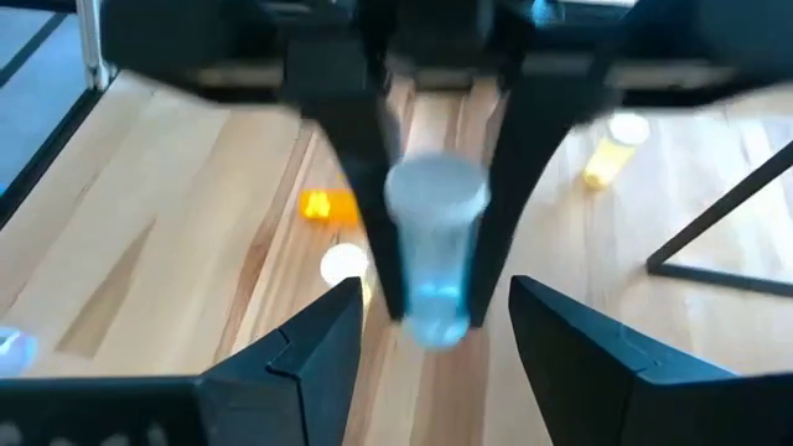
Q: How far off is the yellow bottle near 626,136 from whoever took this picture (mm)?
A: About 282 millimeters
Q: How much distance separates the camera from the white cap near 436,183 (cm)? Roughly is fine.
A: About 10 centimeters
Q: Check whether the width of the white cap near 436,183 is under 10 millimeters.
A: Nope
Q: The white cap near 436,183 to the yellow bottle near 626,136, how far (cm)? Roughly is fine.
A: About 24 centimeters
